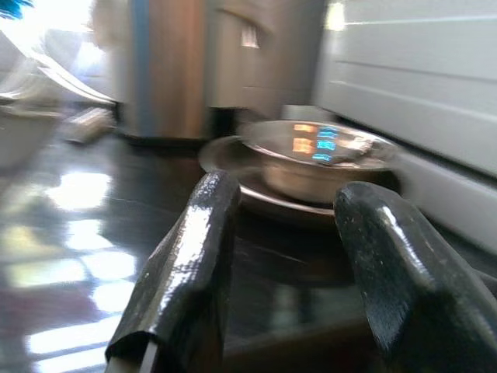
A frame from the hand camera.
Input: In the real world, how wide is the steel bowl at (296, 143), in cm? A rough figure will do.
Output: 11 centimetres or so.
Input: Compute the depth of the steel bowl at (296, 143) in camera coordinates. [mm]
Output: It's 334 millimetres away.
